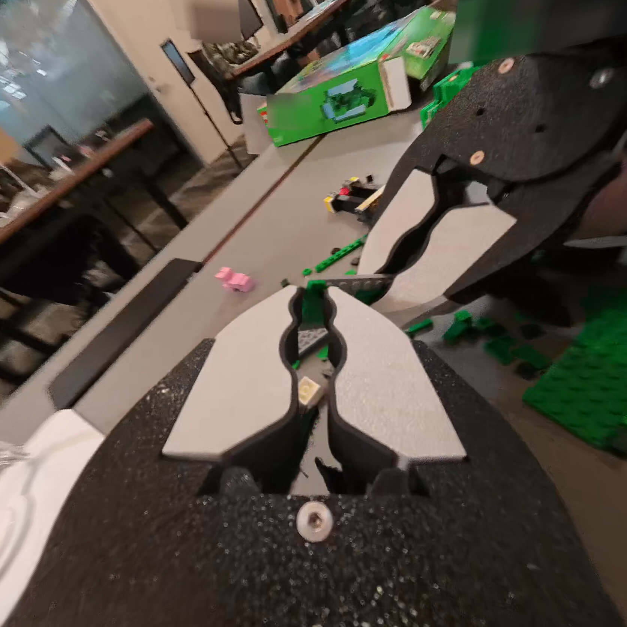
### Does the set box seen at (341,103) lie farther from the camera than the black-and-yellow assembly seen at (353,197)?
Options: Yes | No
Yes

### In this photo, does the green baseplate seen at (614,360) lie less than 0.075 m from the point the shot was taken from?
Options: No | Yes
No

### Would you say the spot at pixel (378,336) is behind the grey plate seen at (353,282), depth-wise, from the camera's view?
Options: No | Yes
No

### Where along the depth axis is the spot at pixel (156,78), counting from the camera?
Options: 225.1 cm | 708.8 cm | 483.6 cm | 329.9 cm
329.9 cm

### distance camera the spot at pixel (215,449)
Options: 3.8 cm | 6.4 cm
6.4 cm

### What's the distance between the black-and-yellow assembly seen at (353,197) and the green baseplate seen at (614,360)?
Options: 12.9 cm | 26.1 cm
26.1 cm

